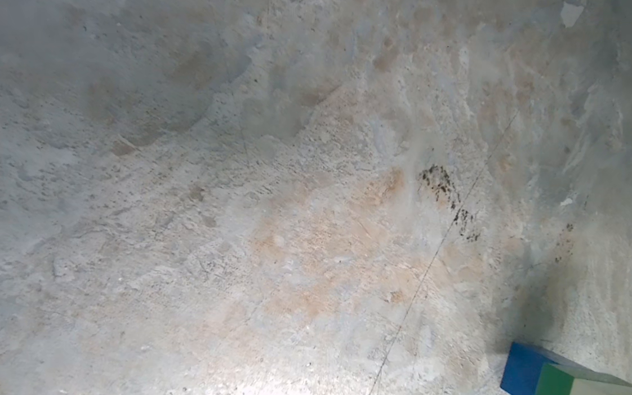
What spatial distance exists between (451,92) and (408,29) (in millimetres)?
41

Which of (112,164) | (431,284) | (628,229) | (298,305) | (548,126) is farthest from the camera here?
(628,229)

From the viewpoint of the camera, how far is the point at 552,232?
25.0 cm

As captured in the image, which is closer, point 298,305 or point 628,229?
point 298,305

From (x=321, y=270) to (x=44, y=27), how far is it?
0.152 meters

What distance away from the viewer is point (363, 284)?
0.211m

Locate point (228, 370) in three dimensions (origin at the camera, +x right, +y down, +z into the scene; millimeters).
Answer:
(-45, 84, 191)

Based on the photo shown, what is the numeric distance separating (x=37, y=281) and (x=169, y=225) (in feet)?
0.185

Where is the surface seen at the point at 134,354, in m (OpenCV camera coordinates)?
(-0.085, 0.070, 0.178)

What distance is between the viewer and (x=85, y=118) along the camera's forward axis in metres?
0.172

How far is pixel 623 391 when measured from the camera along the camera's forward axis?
0.582 feet

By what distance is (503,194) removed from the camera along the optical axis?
0.237 meters

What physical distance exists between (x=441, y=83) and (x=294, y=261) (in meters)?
0.126

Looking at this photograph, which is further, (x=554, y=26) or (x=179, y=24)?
(x=554, y=26)

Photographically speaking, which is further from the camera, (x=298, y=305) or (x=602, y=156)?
(x=602, y=156)

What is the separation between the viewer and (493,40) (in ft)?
0.755

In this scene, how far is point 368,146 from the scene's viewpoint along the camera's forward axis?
0.209m

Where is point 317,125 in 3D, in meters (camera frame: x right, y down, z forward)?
(0.002, -0.033, 0.201)

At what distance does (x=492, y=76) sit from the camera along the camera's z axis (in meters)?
0.231

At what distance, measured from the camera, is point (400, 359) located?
0.219m

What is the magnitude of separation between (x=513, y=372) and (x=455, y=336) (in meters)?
0.051

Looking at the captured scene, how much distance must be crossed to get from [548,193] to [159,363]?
0.254 m

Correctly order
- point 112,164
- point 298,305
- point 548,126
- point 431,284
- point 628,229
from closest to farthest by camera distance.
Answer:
point 112,164
point 298,305
point 431,284
point 548,126
point 628,229
